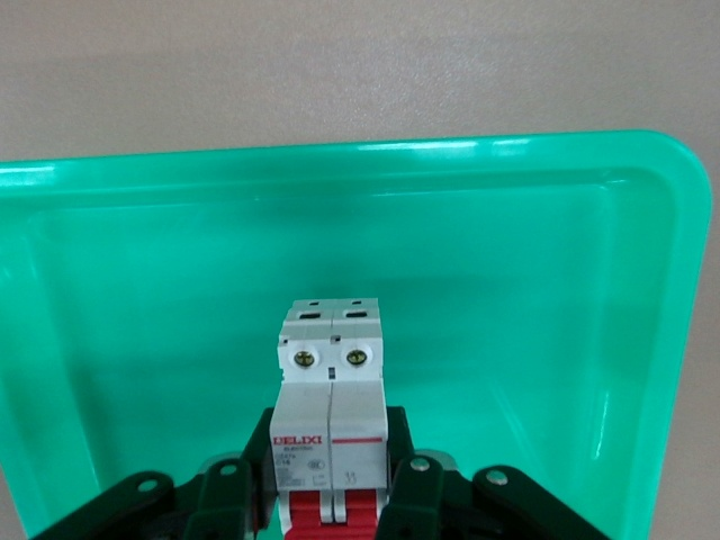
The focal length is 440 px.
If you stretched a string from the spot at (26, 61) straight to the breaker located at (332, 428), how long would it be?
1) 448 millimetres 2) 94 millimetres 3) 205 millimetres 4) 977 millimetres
3
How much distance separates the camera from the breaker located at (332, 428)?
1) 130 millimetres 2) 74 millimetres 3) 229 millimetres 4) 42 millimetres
1
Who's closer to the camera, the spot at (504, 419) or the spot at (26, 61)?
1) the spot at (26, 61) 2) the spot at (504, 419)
1
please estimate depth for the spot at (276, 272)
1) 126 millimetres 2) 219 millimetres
2
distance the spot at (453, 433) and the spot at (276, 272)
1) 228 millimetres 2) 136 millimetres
2
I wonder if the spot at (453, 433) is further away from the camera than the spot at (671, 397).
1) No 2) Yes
2
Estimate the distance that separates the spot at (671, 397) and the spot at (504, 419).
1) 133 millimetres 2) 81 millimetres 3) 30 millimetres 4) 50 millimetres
2
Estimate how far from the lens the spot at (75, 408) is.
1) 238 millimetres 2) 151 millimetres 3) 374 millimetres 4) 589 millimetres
1
